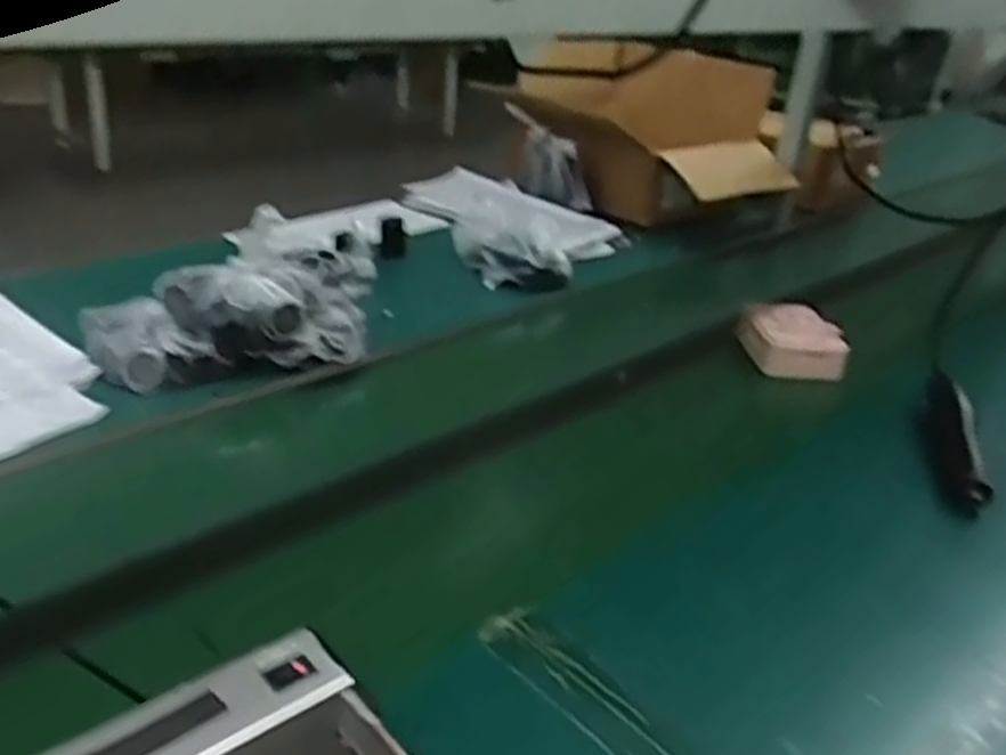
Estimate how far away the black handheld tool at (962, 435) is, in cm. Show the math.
Edges: (936, 369), (972, 515)
Physical size parallel to the image plane: about 15.6 cm
Size in the image = sqrt((972 - 936)^2 + (515 - 369)^2) = 150 px
Focal length: about 890 px
Distance from the camera = focal length * physical size / size in the image = 890 * 15.6 / 150 = 92.6 cm
